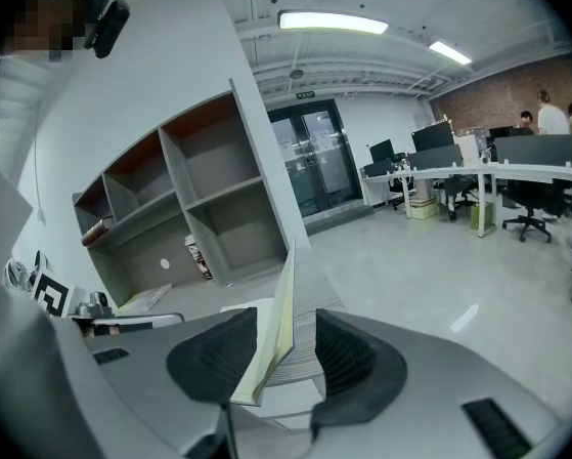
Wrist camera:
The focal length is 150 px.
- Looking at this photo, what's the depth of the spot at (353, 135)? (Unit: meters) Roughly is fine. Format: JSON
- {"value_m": 2.84}
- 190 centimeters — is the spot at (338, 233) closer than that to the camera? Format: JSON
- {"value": false}
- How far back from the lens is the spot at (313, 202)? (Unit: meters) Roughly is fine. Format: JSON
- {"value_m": 3.16}
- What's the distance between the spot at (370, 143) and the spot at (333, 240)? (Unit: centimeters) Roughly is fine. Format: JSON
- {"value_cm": 236}
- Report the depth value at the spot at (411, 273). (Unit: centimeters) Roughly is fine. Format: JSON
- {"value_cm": 107}
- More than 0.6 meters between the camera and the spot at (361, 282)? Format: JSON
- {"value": true}
